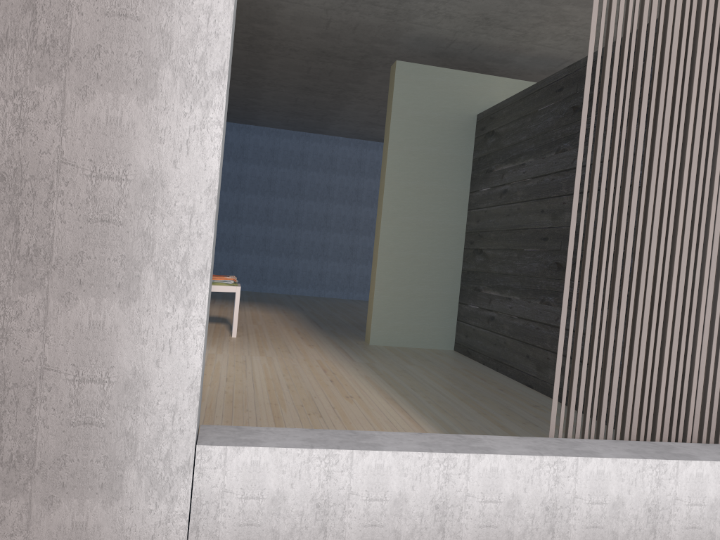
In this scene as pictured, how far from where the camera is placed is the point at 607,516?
1.84 metres

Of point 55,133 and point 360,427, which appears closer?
point 55,133

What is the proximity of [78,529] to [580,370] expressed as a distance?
2.88 metres

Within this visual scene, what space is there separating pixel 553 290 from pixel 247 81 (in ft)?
16.7

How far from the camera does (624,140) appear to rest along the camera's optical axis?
6.63 ft

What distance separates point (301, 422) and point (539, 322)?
78.7 inches

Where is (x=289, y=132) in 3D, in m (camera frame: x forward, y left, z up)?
(10.51, 1.19, 2.32)

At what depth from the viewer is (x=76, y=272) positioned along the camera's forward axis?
4.97 ft

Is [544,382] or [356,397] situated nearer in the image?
[356,397]

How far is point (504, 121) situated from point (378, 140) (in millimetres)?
5854

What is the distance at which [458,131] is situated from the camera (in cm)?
560

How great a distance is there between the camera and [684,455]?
1924 mm

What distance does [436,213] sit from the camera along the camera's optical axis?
5595 millimetres

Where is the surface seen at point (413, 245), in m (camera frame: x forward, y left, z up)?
(5.57, -0.47, 0.22)

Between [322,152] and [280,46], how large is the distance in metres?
4.49

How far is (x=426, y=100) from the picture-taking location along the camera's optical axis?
18.2ft

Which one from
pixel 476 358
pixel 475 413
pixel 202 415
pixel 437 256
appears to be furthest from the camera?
pixel 437 256

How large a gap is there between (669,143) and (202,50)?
1533mm

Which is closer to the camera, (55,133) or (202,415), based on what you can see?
(55,133)

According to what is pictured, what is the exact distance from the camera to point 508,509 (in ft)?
5.81

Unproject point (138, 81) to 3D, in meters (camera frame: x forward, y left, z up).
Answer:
(1.52, 0.54, 0.46)

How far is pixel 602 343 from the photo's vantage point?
80.2 inches

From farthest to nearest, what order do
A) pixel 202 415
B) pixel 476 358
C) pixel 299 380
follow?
pixel 476 358
pixel 299 380
pixel 202 415
